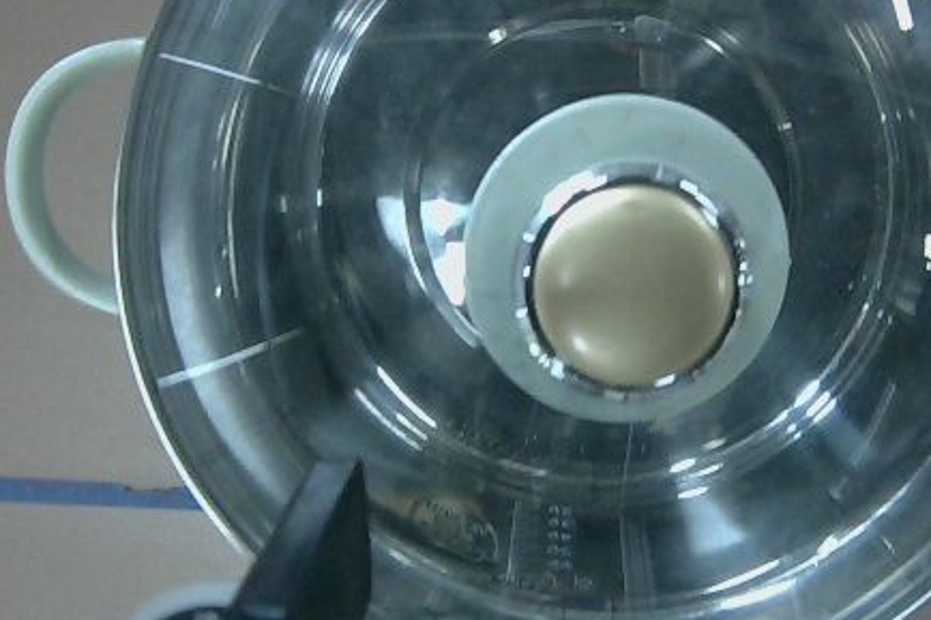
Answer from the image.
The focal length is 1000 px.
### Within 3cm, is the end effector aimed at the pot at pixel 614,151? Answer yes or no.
No.

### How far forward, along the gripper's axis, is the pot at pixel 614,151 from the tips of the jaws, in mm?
About 48mm.

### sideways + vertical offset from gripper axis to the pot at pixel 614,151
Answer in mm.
Left 8mm; up 48mm.

